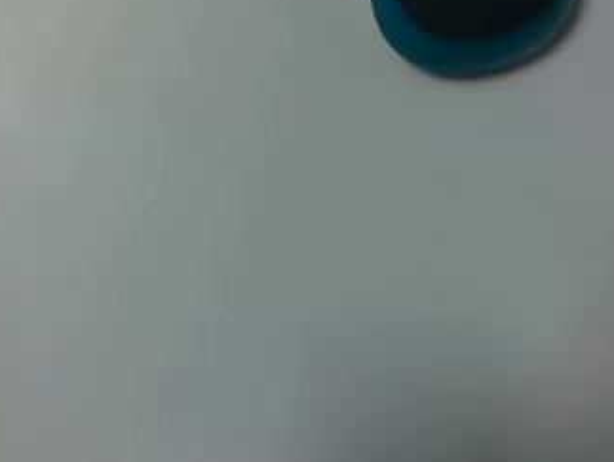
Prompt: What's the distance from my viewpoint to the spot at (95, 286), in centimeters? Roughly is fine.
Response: 33 centimeters.

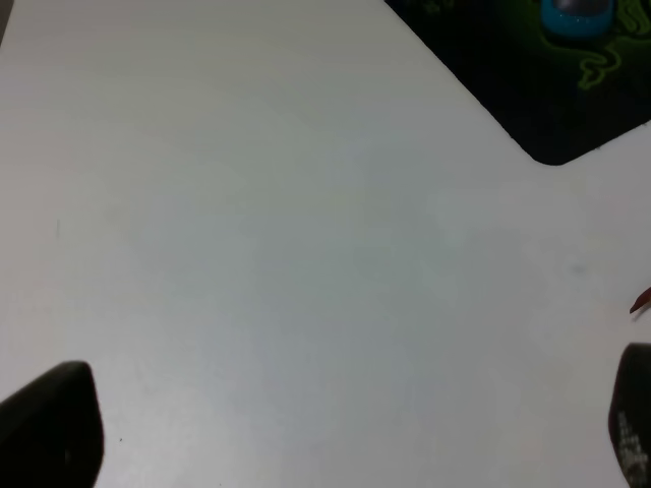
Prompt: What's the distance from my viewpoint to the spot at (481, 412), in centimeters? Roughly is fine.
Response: 35 centimeters.

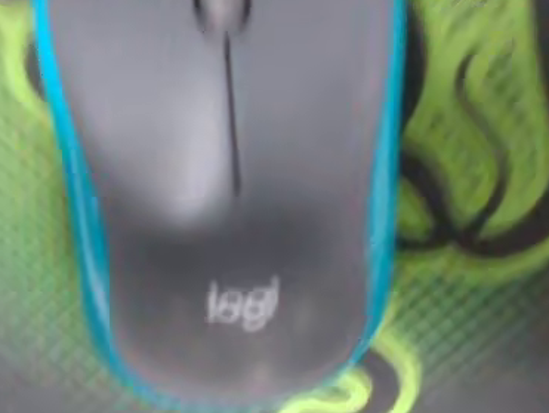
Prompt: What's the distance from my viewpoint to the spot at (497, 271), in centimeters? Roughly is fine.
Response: 20 centimeters.

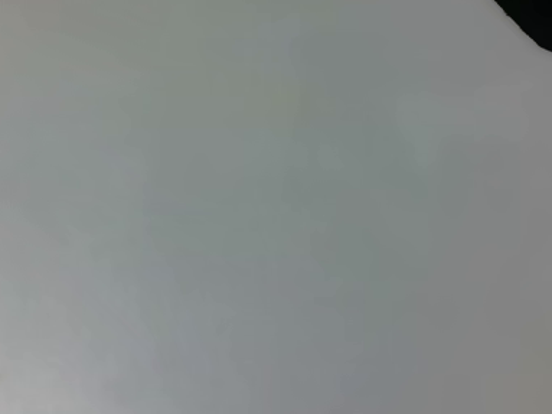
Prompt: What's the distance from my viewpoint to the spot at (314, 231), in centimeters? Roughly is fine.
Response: 40 centimeters.

